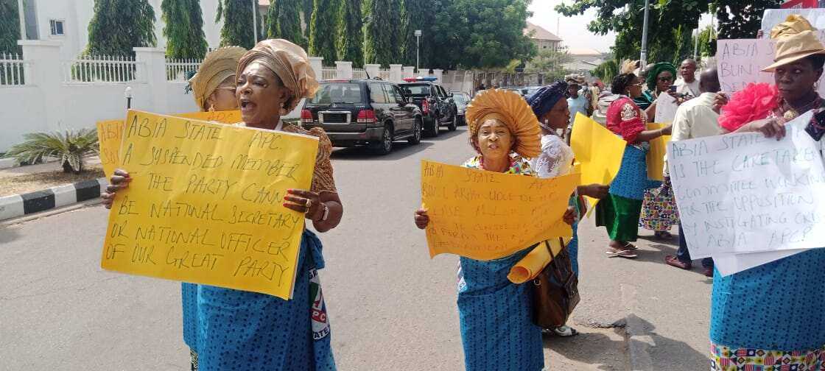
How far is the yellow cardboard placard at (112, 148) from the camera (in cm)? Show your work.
Edges: (109, 119), (109, 178)
Physical size: about 23.6 cm
Size in the image = 178 - 119 = 59 px
Focal length: about 650 px
Depth = focal length * physical size / size in the image = 650 * 23.6 / 59 = 260.0 cm
